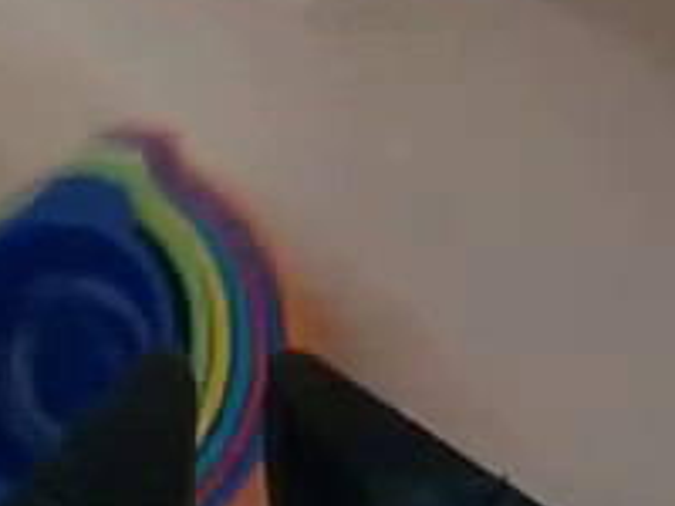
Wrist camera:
Between point [170, 25] and point [372, 504], the object deeper in the scene is point [170, 25].
The camera depth at point [204, 72] is 28.7 centimetres.
The direct distance between point [372, 504] and point [170, 25] works out to 23.6 centimetres.
The distance between the lens and point [582, 362] is 24.6 centimetres.
The z-distance from the camera to point [514, 106] is 26.5 centimetres.
Point [464, 285] is at a depth of 25.6 centimetres.
From where the picture was taken, point [295, 170] is about 27.3 centimetres away.
The 3D distance between point [204, 72] and point [295, 170] comes to 3.9 centimetres.
